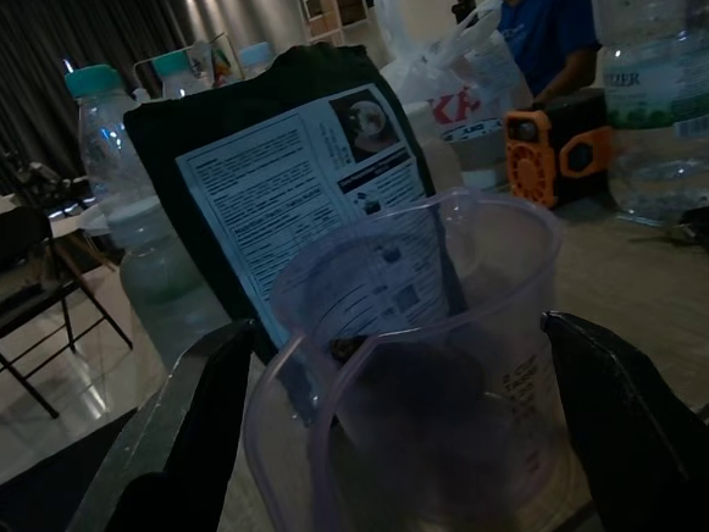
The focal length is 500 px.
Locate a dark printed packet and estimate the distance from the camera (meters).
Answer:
(297, 183), 0.235 meters

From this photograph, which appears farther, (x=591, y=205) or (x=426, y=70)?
(x=426, y=70)

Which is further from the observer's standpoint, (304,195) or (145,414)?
(304,195)

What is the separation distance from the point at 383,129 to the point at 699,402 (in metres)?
0.194

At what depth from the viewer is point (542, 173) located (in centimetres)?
37.6

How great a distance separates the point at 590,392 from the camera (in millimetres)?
88

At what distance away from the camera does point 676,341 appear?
24.1 centimetres

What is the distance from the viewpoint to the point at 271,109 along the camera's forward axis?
0.738 feet

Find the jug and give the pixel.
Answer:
(417, 367)

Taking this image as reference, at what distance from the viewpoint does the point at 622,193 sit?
0.336m

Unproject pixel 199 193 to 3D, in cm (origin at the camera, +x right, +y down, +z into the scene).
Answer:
(-6.7, -3.2, 21.2)

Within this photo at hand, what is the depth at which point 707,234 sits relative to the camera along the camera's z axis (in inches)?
11.58

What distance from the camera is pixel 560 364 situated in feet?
0.337

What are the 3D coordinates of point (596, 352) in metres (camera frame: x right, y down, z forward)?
(0.043, 0.015, 0.086)

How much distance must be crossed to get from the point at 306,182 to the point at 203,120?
56mm

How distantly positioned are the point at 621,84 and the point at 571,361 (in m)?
0.265

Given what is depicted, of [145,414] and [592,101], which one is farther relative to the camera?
[592,101]

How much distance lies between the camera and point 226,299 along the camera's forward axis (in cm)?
22.7

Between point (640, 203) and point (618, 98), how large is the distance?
0.072 meters
